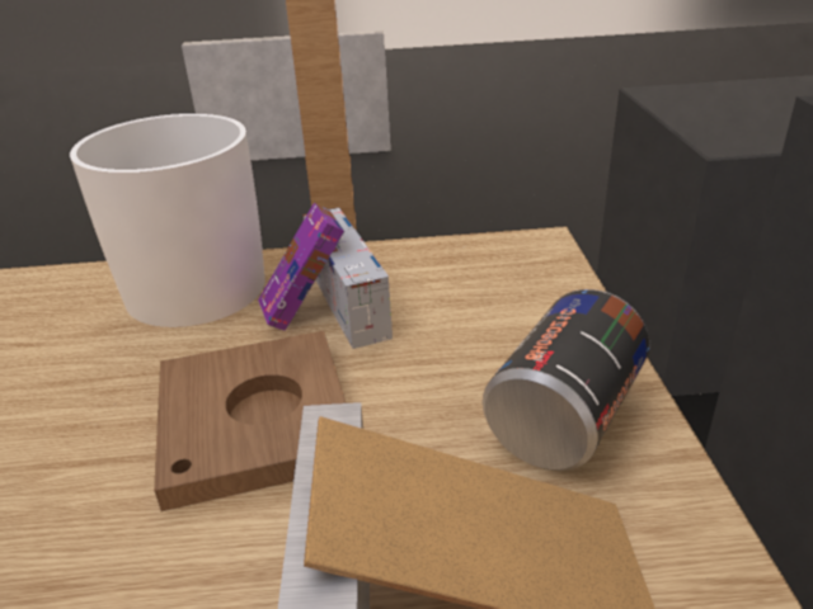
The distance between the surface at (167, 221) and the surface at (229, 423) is 0.174 metres.
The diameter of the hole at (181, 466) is 0.013 metres.
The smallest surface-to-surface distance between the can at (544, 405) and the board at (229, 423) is 0.081 metres.
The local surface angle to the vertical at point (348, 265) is 90 deg.
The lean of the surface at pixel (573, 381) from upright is 62 deg.
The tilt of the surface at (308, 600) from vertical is 90 deg.
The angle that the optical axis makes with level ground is 33 deg.
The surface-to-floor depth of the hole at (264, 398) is 0.015 metres.
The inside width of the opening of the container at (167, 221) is 0.129 metres.
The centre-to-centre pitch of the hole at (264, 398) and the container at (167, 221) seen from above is 0.207 metres.
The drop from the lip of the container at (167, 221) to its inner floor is 0.135 metres.
